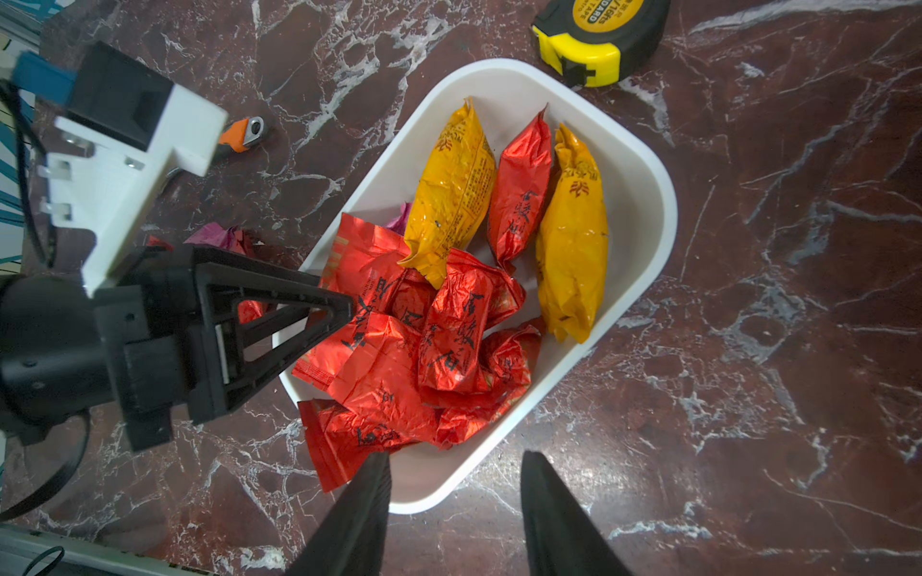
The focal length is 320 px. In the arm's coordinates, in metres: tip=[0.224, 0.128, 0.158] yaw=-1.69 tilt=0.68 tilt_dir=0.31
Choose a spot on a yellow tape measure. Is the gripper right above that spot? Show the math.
Yellow tape measure: pixel (597, 37)
Where the gripper would land: (506, 406)
Offset right in the image ≈ 0.058 m
Offset up in the image ≈ 0.209 m
Image right, in the arm's axes = (cos(yaw), sin(yaw)) = (cos(-1.69), sin(-1.69)) = (-0.119, -0.993)
Image up, in the arm's axes = (-sin(yaw), cos(yaw)) = (0.993, -0.119)
Move = offset right × image right + offset up × image up = 0.058 × (-0.119, -0.993) + 0.209 × (0.993, -0.119) = (0.201, -0.082) m
New position = tip + move = (0.224, 0.128) + (0.201, -0.082) = (0.425, 0.046) m
Length of the move = √(0.201² + (-0.082)²) = 0.217 m
Lined up (within 0.02 m)? 0.217 ≥ 0.02, so no
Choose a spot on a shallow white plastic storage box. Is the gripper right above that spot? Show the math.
Shallow white plastic storage box: pixel (510, 89)
Where the gripper would land: (506, 406)
Offset right in the image ≈ 0.006 m
Offset up in the image ≈ 0.173 m
Image right, in the arm's axes = (cos(yaw), sin(yaw)) = (cos(-1.69), sin(-1.69)) = (-0.119, -0.993)
Image up, in the arm's axes = (-sin(yaw), cos(yaw)) = (0.993, -0.119)
Move = offset right × image right + offset up × image up = 0.006 × (-0.119, -0.993) + 0.173 × (0.993, -0.119) = (0.171, -0.027) m
New position = tip + move = (0.224, 0.128) + (0.171, -0.027) = (0.395, 0.101) m
Length of the move = √(0.171² + (-0.027)²) = 0.173 m
Lined up (within 0.02 m)? 0.173 ≥ 0.02, so no
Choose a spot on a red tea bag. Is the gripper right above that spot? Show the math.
Red tea bag: pixel (526, 161)
Where the gripper would land: (506, 406)
Offset right in the image ≈ 0.013 m
Offset up in the image ≈ 0.134 m
Image right, in the arm's axes = (cos(yaw), sin(yaw)) = (cos(-1.69), sin(-1.69)) = (-0.119, -0.993)
Image up, in the arm's axes = (-sin(yaw), cos(yaw)) = (0.993, -0.119)
Move = offset right × image right + offset up × image up = 0.013 × (-0.119, -0.993) + 0.134 × (0.993, -0.119) = (0.132, -0.029) m
New position = tip + move = (0.224, 0.128) + (0.132, -0.029) = (0.356, 0.099) m
Length of the move = √(0.132² + (-0.029)²) = 0.135 m
Lined up (within 0.02 m)? 0.135 ≥ 0.02, so no
